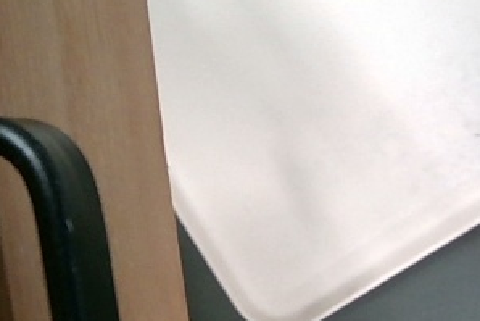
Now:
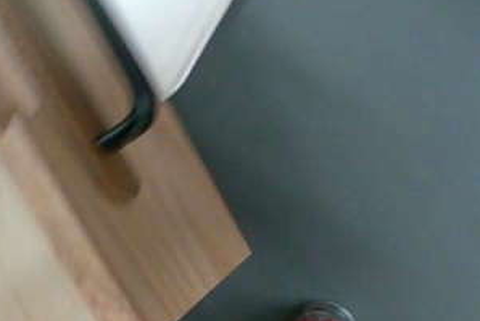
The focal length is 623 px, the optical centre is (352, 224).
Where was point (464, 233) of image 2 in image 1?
out of view
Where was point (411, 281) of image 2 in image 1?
out of view
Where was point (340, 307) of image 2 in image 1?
out of view
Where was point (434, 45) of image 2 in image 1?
out of view
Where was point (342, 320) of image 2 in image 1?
out of view
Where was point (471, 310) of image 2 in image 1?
out of view
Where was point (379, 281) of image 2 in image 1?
out of view
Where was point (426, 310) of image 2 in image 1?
out of view
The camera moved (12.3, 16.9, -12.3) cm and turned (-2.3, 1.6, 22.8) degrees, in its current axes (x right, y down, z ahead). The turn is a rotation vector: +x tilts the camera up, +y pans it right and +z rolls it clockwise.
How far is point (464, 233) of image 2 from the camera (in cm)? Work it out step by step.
Same point in image 1: out of view, so can't triangulate
Depth by eye ≈ 51.9 cm
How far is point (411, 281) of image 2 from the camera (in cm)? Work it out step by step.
Same point in image 1: out of view, so can't triangulate
Depth by eye ≈ 53.3 cm
